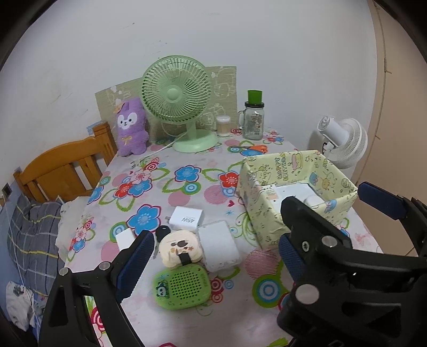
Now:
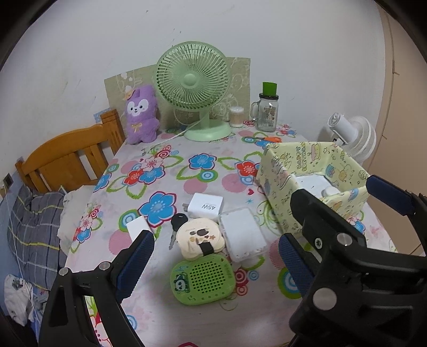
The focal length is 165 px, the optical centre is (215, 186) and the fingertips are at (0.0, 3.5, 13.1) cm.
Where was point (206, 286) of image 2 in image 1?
[184, 293]
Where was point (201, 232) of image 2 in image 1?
[181, 243]
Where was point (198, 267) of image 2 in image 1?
[177, 275]
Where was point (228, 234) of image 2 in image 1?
[204, 246]
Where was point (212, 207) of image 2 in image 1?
[191, 220]
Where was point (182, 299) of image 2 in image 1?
[163, 304]
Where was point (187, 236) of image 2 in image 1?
[168, 247]
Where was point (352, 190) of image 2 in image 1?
[329, 201]
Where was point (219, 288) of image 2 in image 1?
[195, 296]
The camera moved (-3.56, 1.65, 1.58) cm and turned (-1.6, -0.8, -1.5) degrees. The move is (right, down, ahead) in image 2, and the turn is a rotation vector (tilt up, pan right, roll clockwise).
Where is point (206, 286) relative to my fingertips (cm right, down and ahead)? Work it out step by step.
Same point in image 1: (184, 293)
Lens distortion: too large to triangulate
Depth by eye: about 19.5 cm
Right of the camera: about -1.2 cm
Down from the camera: about 13.6 cm
From the fingertips = (right, down, depth) - fingertips = (-1.2, 13.6, 19.5) - (0.0, 3.5, 13.1) = (-1.2, 10.1, 6.4) cm
Would the fingertips close on that exact spot? no
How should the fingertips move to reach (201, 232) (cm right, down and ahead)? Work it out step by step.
Same point in image 1: (181, 243)
Lens distortion: too large to triangulate
Depth by eye: about 25.8 cm
Right of the camera: about -2.2 cm
Down from the camera: about 7.4 cm
From the fingertips = (right, down, depth) - fingertips = (-2.2, 7.4, 25.8) - (0.0, 3.5, 13.1) = (-2.2, 3.9, 12.7) cm
Would the fingertips close on that exact spot? no
